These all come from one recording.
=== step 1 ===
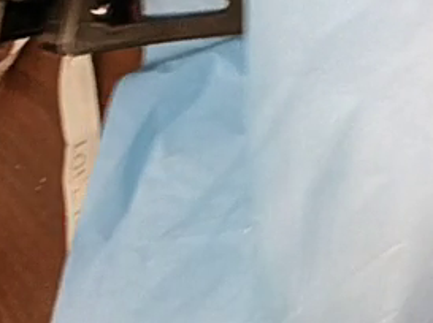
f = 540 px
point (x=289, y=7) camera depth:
15.9 centimetres
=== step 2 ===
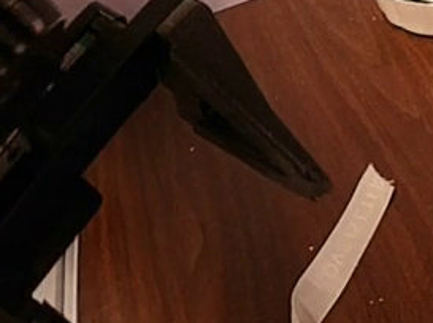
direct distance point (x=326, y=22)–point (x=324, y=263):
26.4 centimetres
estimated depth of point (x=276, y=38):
50.3 centimetres
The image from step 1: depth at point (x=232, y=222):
21.4 centimetres
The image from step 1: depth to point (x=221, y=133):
22.8 centimetres
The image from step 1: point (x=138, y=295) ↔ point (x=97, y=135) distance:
9.6 centimetres
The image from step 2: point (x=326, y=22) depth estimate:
49.6 centimetres
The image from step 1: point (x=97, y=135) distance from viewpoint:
28.3 centimetres
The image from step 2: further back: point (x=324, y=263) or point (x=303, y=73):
point (x=303, y=73)
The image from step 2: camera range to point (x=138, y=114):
48.8 centimetres
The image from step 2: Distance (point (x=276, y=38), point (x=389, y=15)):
11.0 centimetres
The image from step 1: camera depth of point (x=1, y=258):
30.6 centimetres
